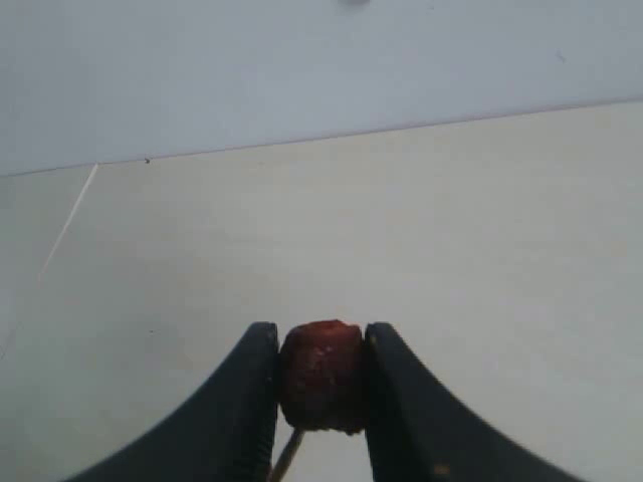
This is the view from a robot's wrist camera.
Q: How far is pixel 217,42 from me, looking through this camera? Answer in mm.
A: I'd say 357 millimetres.
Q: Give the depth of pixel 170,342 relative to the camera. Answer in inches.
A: It's about 16.9 inches away.
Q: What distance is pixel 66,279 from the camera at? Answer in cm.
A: Close to 58.8 centimetres.
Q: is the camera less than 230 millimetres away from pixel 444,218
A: no
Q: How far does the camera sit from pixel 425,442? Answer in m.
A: Somewhere near 0.070 metres.
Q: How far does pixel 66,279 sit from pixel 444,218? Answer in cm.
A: Around 46.8 centimetres.
